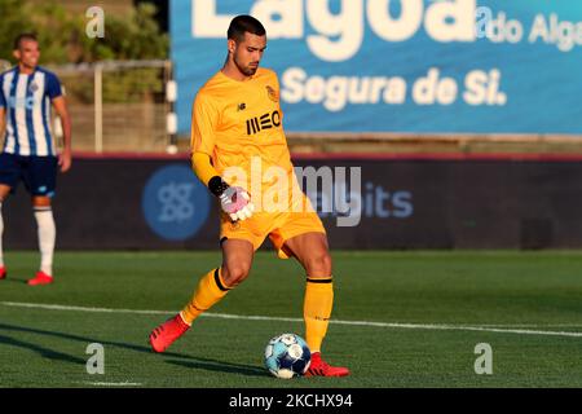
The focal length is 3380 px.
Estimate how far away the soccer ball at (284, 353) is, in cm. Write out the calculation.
Edges: (264, 354), (311, 354)
Real span ~ 26.7 cm
Span in the image = 311 - 264 = 47 px
Depth = focal length * real span / span in the image = 3380 * 26.7 / 47 = 1920.1 cm
